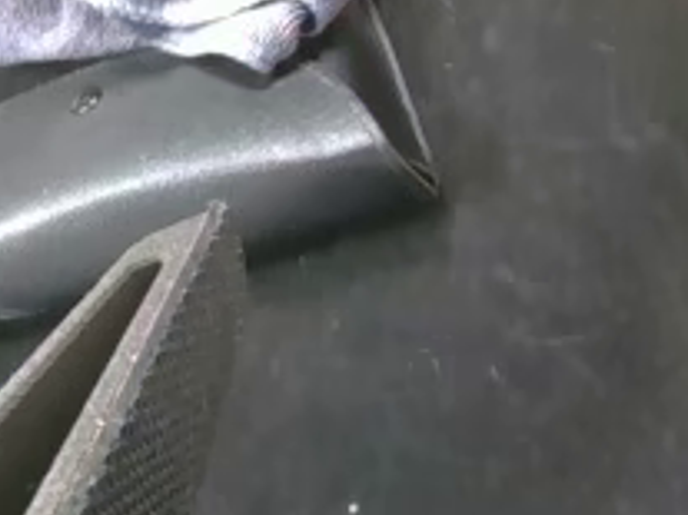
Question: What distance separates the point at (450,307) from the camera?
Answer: about 30.8 cm

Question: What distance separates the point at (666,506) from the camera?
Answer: about 27.1 cm

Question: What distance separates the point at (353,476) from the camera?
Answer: about 30.6 cm

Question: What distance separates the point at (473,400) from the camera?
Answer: about 29.8 cm

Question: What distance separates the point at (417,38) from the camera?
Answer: about 33.4 cm

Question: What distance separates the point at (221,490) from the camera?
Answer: about 32.1 cm

